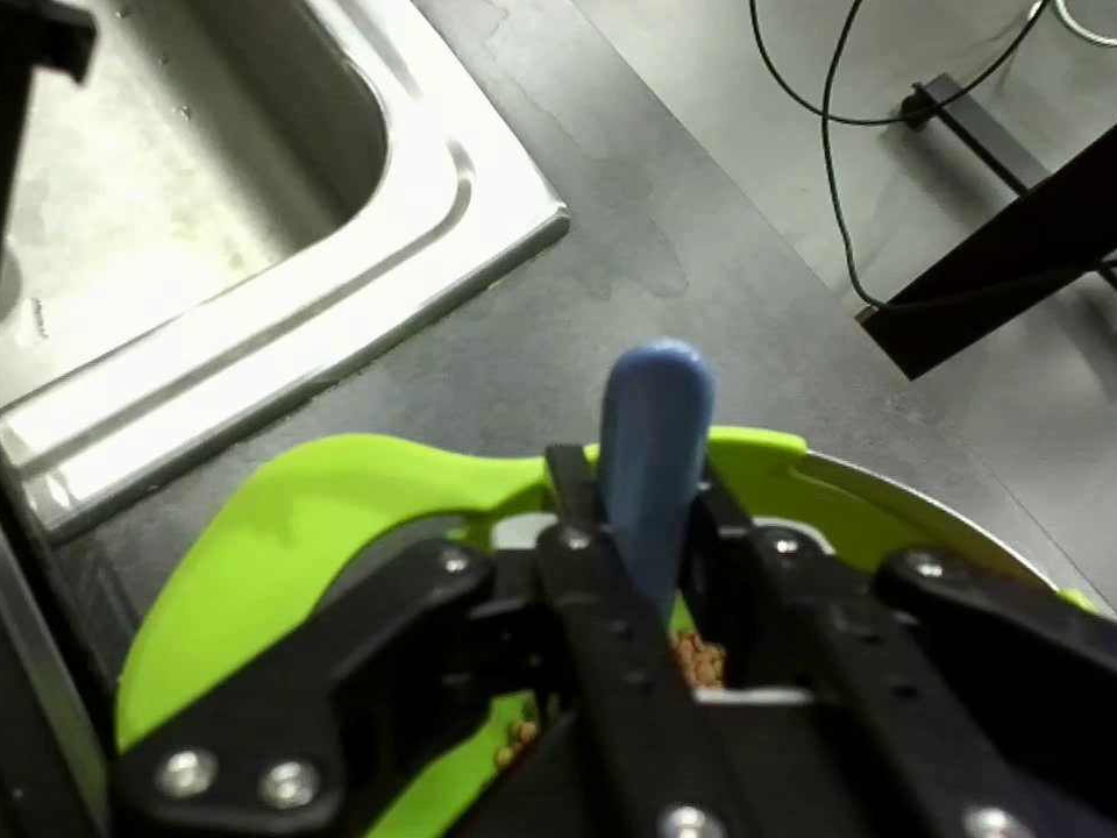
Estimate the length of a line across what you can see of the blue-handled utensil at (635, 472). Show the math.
Real size ≈ 1.8 cm
Edge pixels: (597, 466), (700, 484)
Apparent size = √((700 - 597)² + (484 - 466)²) = 105 px
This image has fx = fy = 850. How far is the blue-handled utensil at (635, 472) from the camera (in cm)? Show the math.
Distance from the camera = focal length × real size / apparent size = 850 × 1.8 / 105 = 14.6 cm
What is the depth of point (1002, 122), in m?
1.55
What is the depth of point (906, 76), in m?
1.55
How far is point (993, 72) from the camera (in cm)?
157.6
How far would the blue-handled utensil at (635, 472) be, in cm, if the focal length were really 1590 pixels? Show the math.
Distance from the camera = focal length × real size / apparent size = 1590 × 1.8 / 105 = 27.3 cm
